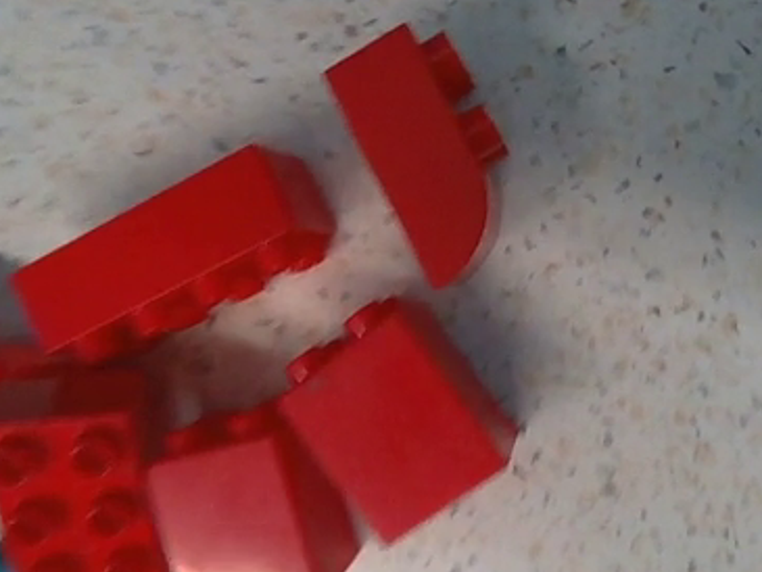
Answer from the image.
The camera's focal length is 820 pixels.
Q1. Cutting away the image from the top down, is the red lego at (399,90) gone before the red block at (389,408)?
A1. Yes

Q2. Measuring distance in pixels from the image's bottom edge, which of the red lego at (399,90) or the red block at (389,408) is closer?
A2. The red block

